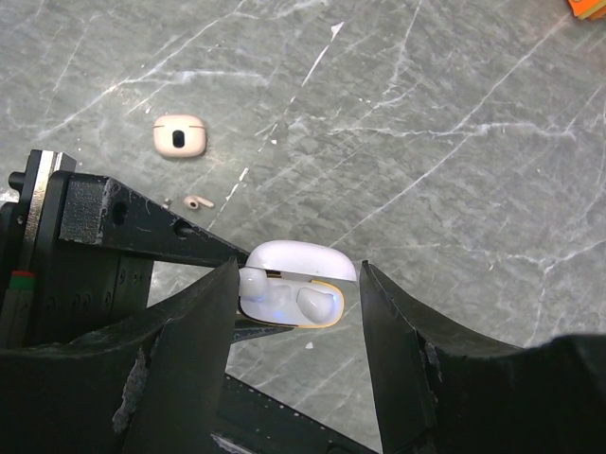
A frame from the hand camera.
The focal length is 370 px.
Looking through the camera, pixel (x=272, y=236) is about 0.435 metres away.
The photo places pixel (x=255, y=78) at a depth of 0.433 metres.
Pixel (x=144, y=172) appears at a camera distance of 0.406 metres.
